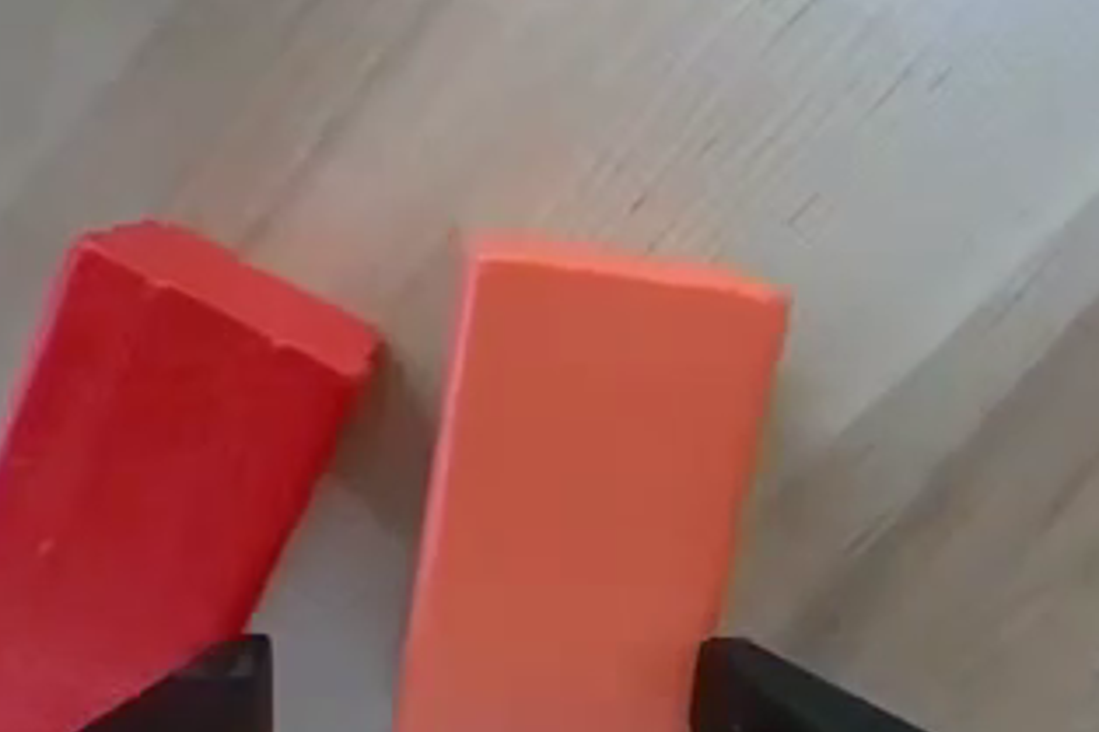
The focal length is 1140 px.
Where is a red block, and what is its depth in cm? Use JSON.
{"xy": [201, 366], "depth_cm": 10.1}
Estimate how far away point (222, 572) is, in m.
0.10
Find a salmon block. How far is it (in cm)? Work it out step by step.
Pixel: (614, 348)
Edge pixels: (425, 531), (722, 583)
Apparent size = √((722 - 425)² + (583 - 531)²) = 302 px
Physical size ≈ 2.8 cm
Depth = focal length × physical size / apparent size = 1140 × 2.8 / 302 = 10.6 cm
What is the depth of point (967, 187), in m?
0.12
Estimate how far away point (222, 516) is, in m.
0.10
